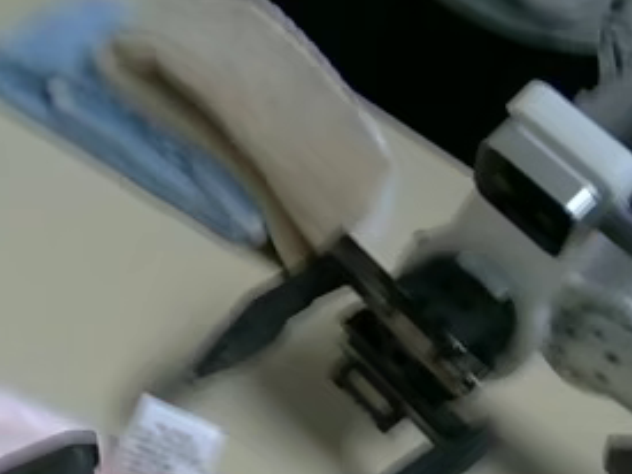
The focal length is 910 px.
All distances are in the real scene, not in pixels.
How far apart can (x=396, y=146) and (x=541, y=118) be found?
436mm

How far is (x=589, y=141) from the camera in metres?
0.29

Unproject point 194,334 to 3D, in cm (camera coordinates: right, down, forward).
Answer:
(-5.5, 4.4, 40.1)

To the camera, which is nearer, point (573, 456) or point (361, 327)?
point (361, 327)

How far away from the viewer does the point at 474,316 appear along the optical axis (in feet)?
1.09

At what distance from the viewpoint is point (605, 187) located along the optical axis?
0.29 m

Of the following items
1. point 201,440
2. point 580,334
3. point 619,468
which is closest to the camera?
point 619,468

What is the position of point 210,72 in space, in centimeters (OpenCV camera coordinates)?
(-5.3, -8.0, 46.5)

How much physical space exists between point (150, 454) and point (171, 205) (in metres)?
0.24

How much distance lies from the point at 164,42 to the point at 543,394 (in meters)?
0.29

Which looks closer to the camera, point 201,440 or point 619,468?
point 619,468

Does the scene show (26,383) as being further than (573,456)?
No

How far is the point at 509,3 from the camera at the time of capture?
1145 millimetres

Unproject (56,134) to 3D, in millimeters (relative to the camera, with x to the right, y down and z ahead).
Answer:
(-137, -53, 482)

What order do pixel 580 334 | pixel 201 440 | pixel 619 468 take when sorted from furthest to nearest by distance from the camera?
pixel 580 334, pixel 201 440, pixel 619 468

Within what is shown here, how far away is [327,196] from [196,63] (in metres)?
0.09

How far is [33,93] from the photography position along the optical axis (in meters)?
0.49

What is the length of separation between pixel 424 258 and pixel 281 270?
0.492 feet

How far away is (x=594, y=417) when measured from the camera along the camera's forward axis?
1.785 feet

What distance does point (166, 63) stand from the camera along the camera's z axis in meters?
0.47

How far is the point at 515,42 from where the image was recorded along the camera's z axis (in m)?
1.17

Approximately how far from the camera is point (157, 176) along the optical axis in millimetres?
488

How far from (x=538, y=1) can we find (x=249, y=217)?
756 mm
